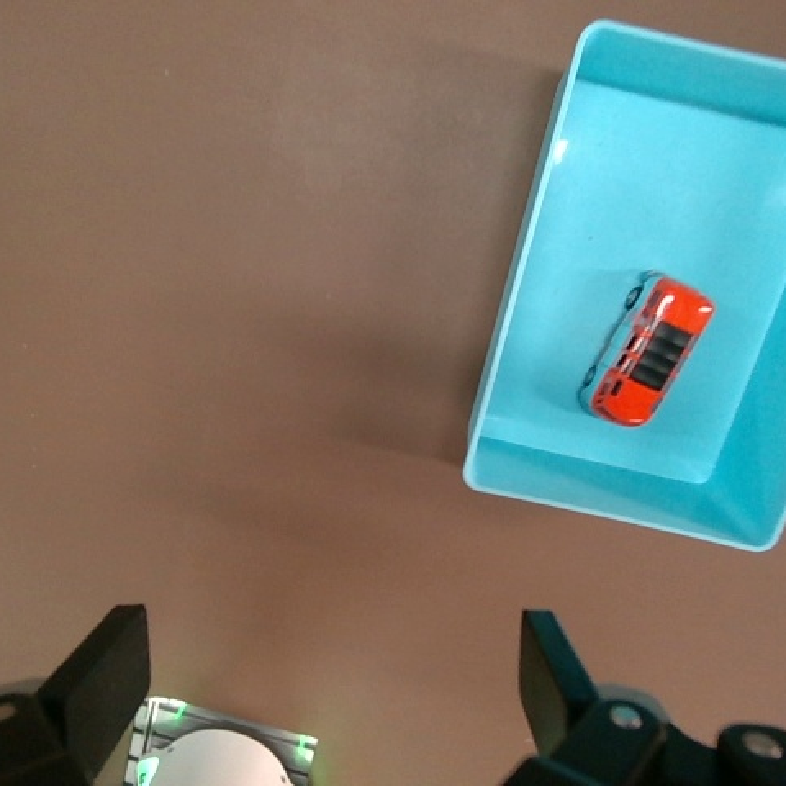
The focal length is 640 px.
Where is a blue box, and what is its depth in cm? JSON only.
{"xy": [736, 172], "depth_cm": 49.4}
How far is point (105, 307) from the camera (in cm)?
55.6
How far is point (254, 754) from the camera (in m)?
0.650
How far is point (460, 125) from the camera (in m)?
0.497
